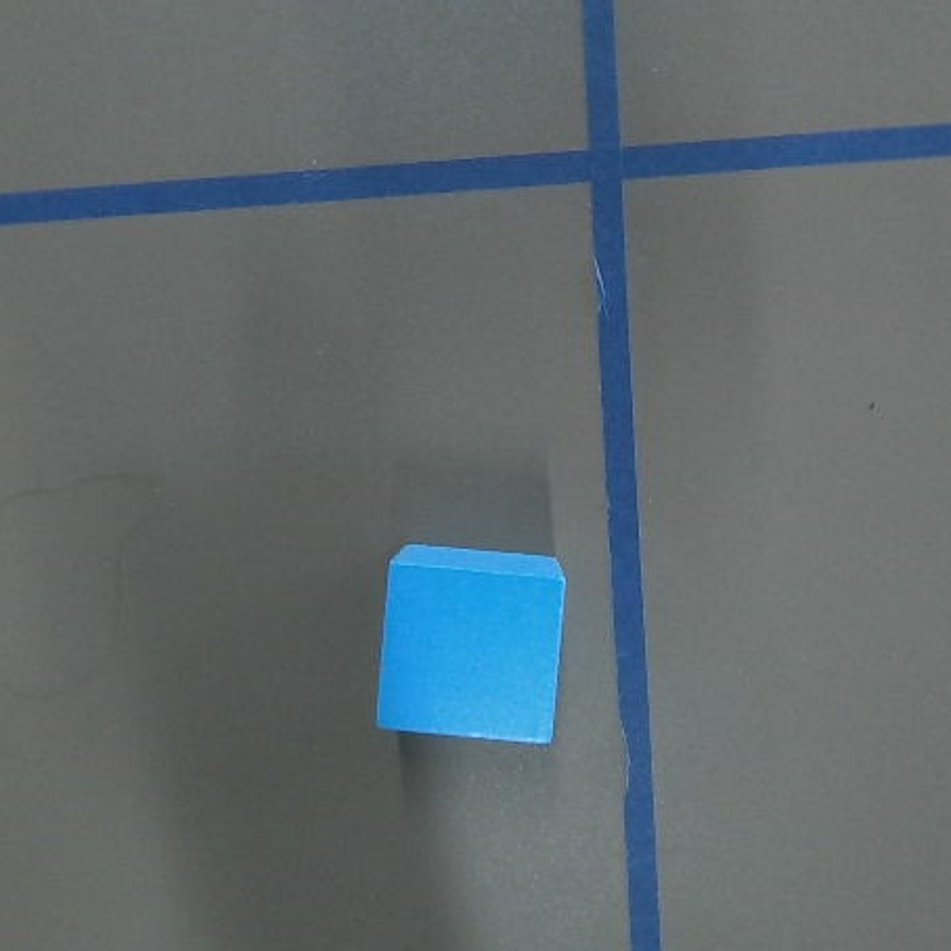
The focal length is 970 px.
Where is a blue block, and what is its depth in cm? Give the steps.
Location: (474, 616)
Opposite edges: (383, 635), (558, 650)
Span in pixels = sqrt((558 - 383)^2 + (650 - 635)^2) = 176 px
Physical span: about 5.1 cm
Distance = focal length * physical span / span in pixels = 970 * 5.1 / 176 = 28.1 cm
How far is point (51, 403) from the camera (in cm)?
32.5
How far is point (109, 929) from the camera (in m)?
0.338
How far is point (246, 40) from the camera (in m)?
0.314
